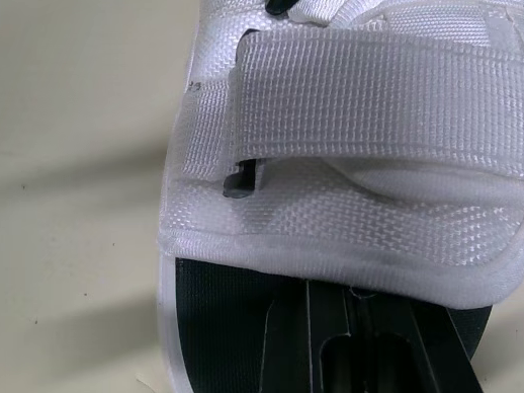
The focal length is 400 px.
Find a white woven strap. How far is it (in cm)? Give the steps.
Pixel: (318, 91)
Endpoints: (401, 159), (406, 36)
Size in pixels = sqrt((406 - 401)**2 + (159 - 36)**2) = 123 px
True size ~ 1.9 cm
Distance from the camera = focal length * true size / size in pixels = 400 * 1.9 / 123 = 6.2 cm
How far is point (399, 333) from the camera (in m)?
0.061
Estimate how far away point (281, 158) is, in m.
0.073
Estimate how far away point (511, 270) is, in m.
0.068
